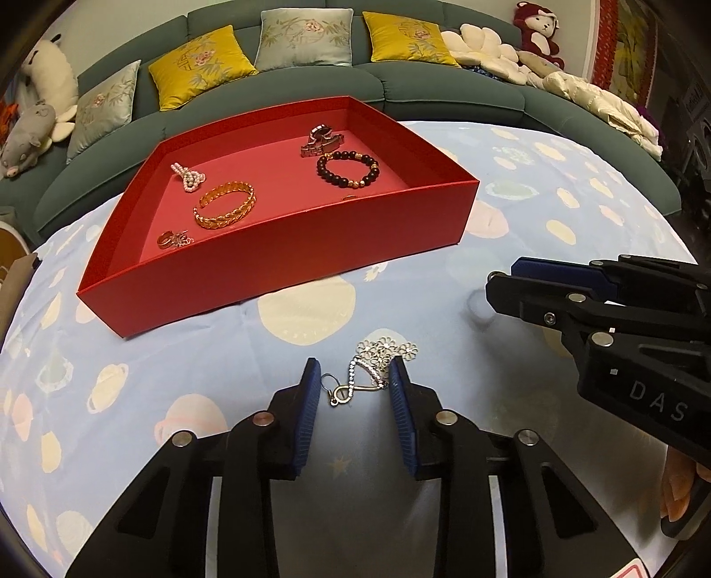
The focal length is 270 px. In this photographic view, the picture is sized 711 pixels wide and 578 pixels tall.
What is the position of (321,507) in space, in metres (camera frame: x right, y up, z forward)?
(-0.015, -0.086, 0.089)

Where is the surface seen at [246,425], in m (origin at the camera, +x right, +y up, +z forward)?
(-0.033, -0.038, 0.073)

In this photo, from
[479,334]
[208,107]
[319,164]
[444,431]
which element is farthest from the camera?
[208,107]

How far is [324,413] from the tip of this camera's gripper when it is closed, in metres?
0.026

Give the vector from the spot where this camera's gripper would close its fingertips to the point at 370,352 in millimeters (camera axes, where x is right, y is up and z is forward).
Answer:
(7, 9, 2)

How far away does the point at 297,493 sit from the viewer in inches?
3.65

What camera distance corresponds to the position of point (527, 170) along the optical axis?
26.2 centimetres

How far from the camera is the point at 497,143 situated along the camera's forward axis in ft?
1.003

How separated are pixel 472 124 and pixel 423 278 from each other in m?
0.358

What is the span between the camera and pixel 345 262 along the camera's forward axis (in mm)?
155

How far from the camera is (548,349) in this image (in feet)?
0.423

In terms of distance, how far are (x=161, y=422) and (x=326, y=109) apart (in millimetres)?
344

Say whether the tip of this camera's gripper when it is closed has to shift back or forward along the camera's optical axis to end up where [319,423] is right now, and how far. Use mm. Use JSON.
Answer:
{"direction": "back", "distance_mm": 18}

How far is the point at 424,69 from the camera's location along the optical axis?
752 millimetres

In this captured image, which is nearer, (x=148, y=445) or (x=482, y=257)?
(x=148, y=445)

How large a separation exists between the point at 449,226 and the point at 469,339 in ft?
0.231

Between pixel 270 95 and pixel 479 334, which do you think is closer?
pixel 479 334

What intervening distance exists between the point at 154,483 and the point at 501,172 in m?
0.349

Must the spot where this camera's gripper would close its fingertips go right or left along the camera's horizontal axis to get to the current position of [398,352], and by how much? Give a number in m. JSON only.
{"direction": "right", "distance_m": 0.021}

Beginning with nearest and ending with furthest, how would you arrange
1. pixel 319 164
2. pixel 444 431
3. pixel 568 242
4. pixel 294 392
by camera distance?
pixel 444 431 → pixel 294 392 → pixel 568 242 → pixel 319 164

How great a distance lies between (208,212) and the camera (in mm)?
205

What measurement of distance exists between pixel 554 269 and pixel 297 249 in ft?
0.425

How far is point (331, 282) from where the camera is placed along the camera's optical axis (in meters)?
0.159

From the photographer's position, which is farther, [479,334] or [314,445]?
[479,334]

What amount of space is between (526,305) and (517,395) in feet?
0.170

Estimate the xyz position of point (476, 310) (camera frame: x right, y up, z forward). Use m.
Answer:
(0.068, -0.006, 0.146)

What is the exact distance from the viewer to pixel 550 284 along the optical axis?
0.090 meters
